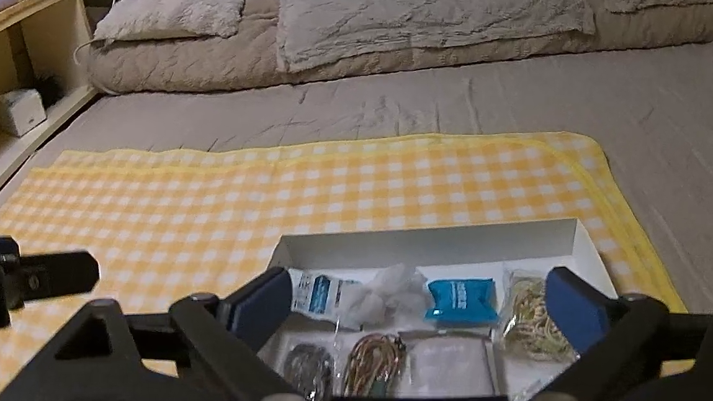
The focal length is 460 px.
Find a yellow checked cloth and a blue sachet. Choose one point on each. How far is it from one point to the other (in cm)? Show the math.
Yellow checked cloth: at (301, 200), depth ~ 60.0 cm
Blue sachet: at (463, 302), depth ~ 40.7 cm
Gap in the image plane ~ 21.3 cm
Depth gap = 60.0 - 40.7 = 19.3 cm
Distance = sqrt(gap in the image plane**2 + depth gap**2) = sqrt(21.3**2 + 19.3**2) = 28.7 cm
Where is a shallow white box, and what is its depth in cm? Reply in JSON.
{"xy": [432, 240], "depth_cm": 46.7}
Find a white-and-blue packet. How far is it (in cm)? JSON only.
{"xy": [323, 296], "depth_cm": 42.0}
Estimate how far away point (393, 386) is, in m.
0.348
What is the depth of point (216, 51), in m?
0.945
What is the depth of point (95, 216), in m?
0.568
